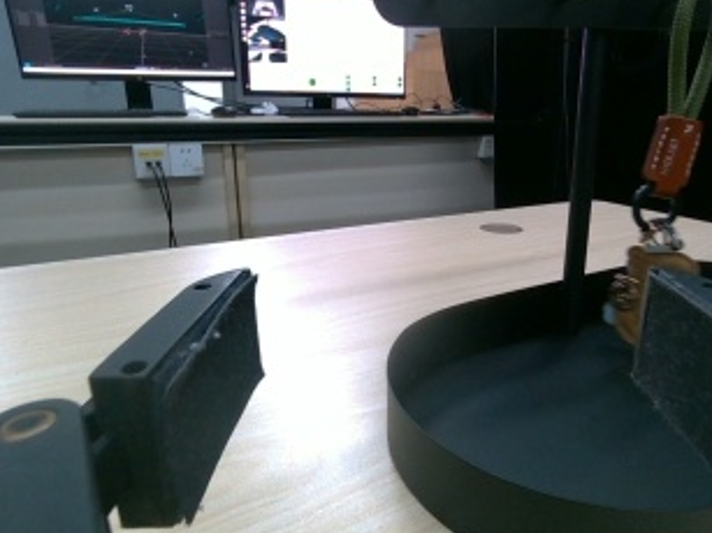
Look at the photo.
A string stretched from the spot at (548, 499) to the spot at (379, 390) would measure 11.8 centimetres.
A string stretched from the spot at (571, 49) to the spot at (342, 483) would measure 142.9 centimetres.
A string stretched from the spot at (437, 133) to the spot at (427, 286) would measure 120.9 centimetres.
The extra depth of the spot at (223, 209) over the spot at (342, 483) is 123.5 centimetres.
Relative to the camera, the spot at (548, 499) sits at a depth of 13.9 centimetres.
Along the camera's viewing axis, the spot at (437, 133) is 150.5 centimetres out.
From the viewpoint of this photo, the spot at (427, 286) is 38.7 centimetres away.
